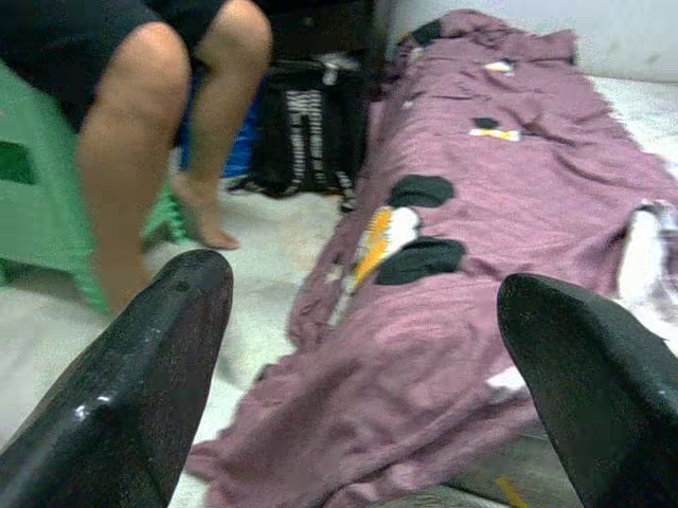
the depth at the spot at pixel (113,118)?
23.5 in
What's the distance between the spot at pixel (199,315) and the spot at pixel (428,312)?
11.5 in
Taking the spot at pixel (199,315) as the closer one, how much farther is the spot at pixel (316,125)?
47.0 in
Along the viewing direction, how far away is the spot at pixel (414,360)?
12.5 in
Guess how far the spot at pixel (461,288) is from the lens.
15.3 in
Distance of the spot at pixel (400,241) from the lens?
19.3 in
